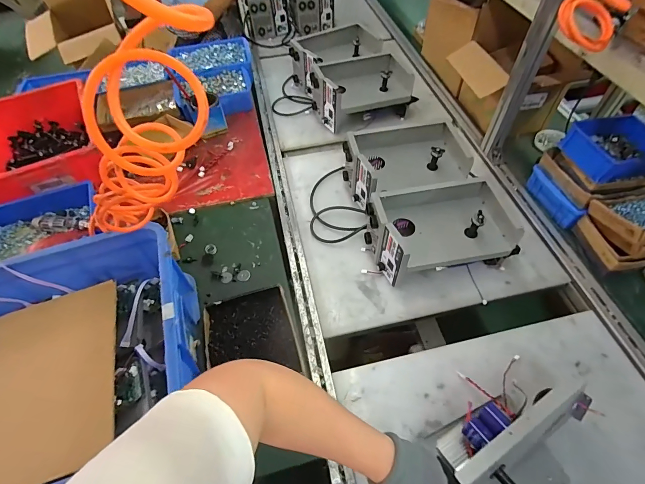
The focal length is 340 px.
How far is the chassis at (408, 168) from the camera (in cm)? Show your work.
Opposite edges: (352, 191), (472, 157)
Real span ~ 33.4 cm
Apparent span = sqrt((472 - 352)**2 + (191 - 157)**2) = 125 px
Depth = focal length * real span / apparent span = 340 * 33.4 / 125 = 90.8 cm
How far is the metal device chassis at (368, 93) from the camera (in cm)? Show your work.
Opposite edges: (312, 97), (414, 80)
Real span ~ 34.6 cm
Apparent span = sqrt((414 - 312)**2 + (97 - 80)**2) = 103 px
Depth = focal length * real span / apparent span = 340 * 34.6 / 103 = 114.2 cm
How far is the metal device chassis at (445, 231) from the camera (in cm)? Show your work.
Opposite edges: (375, 260), (514, 224)
Real span ~ 33.1 cm
Apparent span = sqrt((514 - 375)**2 + (260 - 224)**2) = 144 px
Depth = focal length * real span / apparent span = 340 * 33.1 / 144 = 78.2 cm
